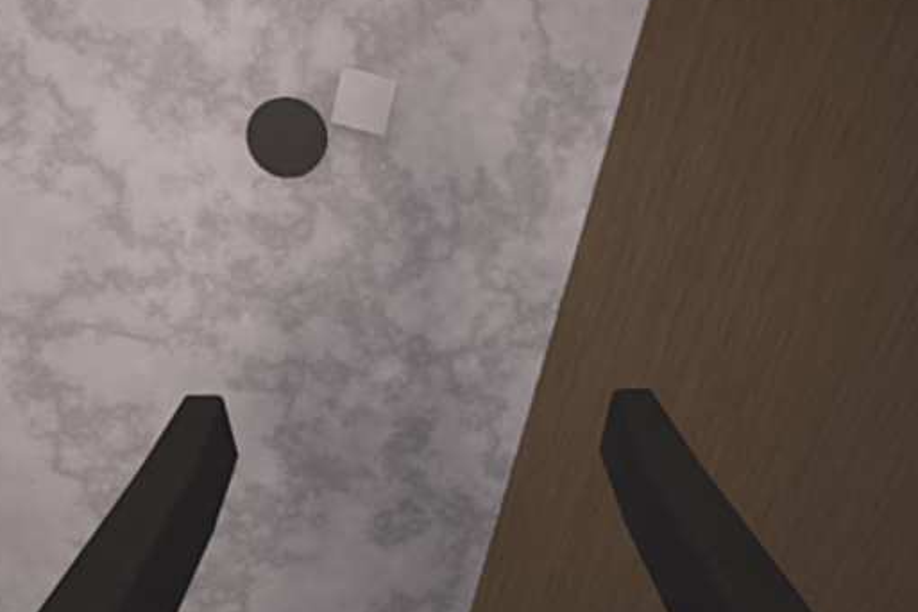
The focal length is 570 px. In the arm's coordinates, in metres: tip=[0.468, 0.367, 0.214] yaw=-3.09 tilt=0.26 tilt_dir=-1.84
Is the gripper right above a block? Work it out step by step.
Block: at (364, 101)
Where the gripper would land: (378, 187)
Offset right in the picture ≈ -0.007 m
Offset up in the picture ≈ 0.053 m
Picture right, in the arm's axes = (cos(yaw), sin(yaw)) = (cos(-3.09), sin(-3.09)) = (-0.999, -0.052)
Picture up, in the arm's axes = (-sin(yaw), cos(yaw)) = (0.052, -0.999)
Move = offset right × picture right + offset up × picture up = -0.007 × (-0.999, -0.052) + 0.053 × (0.052, -0.999) = (0.010, -0.053) m
Goal = tip + move = (0.468, 0.367) + (0.010, -0.053) = (0.478, 0.314) m
Distance to move = √(0.010² + (-0.053)²) = 0.054 m
Lined up (within 0.02 m)? 0.054 ≥ 0.02, so no
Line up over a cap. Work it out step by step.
Cap: at (287, 136)
Where the gripper would land: (378, 187)
Offset right in the picture ≈ -0.054 m
Offset up in the picture ≈ 0.034 m
Picture right, in the arm's axes = (cos(yaw), sin(yaw)) = (cos(-3.09), sin(-3.09)) = (-0.999, -0.052)
Picture up, in the arm's axes = (-sin(yaw), cos(yaw)) = (0.052, -0.999)
Move = offset right × picture right + offset up × picture up = -0.054 × (-0.999, -0.052) + 0.034 × (0.052, -0.999) = (0.056, -0.031) m
Goal = tip + move = (0.468, 0.367) + (0.056, -0.031) = (0.524, 0.336) m
Distance to move = √(0.056² + (-0.031)²) = 0.064 m
Lined up before moving (within 0.02 m)? 0.064 ≥ 0.02, so no
